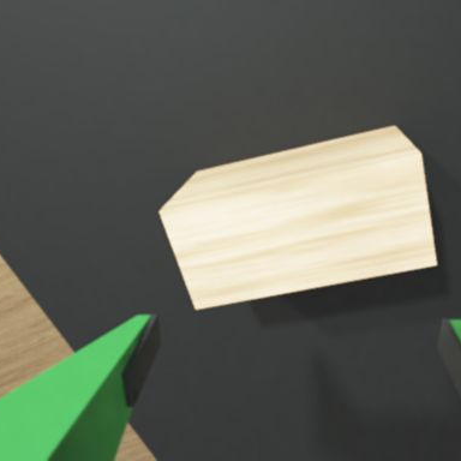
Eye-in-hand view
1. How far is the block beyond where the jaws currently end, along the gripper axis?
2.4 inches
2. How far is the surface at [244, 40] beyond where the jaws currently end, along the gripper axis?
4.8 inches
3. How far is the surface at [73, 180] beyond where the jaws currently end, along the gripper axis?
5.0 inches
